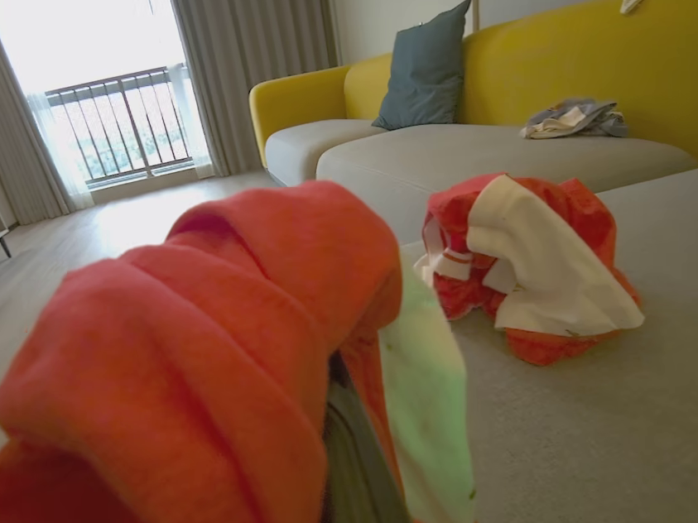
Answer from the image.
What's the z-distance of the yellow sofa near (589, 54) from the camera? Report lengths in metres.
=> 1.128 m.
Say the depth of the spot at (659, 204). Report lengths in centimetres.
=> 59.7 cm.
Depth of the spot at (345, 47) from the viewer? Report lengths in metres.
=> 3.353 m.
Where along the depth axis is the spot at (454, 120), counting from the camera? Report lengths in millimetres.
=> 1640 mm.
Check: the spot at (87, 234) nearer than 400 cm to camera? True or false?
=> True.
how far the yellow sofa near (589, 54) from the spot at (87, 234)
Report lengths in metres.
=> 2.603 m.
